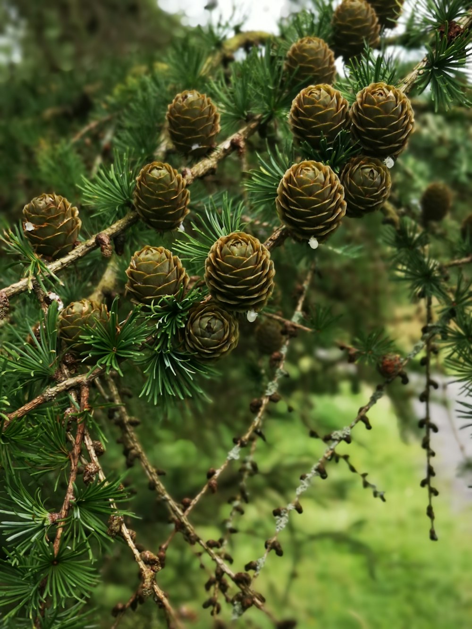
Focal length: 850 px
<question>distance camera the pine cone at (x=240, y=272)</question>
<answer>30.5 cm</answer>
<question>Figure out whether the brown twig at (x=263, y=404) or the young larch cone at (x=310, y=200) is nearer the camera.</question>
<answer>the young larch cone</answer>
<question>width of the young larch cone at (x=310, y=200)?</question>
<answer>2.5 cm</answer>
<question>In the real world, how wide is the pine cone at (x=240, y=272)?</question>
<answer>2.5 cm</answer>
